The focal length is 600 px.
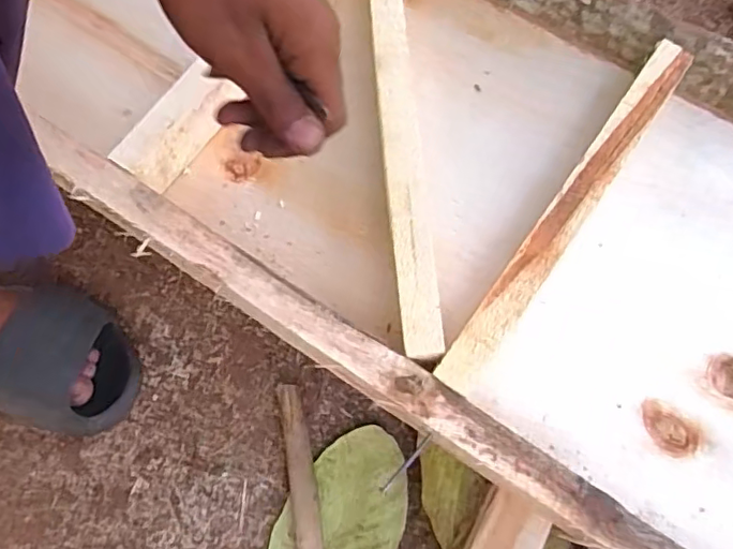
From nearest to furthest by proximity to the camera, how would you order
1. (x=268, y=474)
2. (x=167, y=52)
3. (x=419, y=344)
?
(x=419, y=344) < (x=268, y=474) < (x=167, y=52)

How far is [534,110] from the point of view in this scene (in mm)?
648

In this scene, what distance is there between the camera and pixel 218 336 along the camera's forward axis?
0.618 m

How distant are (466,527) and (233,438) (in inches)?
9.12

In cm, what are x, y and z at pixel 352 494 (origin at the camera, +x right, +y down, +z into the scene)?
(-1.3, 20.3, 55.7)

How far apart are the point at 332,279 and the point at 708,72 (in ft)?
1.459

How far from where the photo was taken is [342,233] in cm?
61.0

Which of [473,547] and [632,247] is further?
[632,247]

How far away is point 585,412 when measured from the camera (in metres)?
0.551

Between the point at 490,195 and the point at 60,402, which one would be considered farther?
the point at 490,195

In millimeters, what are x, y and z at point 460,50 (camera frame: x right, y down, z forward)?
(108, -256, 692)

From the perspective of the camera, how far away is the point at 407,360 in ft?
1.678

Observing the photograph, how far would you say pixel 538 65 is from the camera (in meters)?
0.674

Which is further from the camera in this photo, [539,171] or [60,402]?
[539,171]

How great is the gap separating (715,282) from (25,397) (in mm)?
664

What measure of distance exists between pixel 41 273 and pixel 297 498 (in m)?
0.355

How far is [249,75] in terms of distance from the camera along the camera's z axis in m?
0.277

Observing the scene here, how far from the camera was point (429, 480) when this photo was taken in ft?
1.801

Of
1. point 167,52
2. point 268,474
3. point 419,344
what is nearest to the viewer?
point 419,344

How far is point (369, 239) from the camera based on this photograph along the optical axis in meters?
0.605

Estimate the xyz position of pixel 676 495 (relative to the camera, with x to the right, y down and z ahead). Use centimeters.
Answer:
(27.0, 19.3, 52.6)

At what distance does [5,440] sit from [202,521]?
0.209m

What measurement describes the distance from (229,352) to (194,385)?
47mm
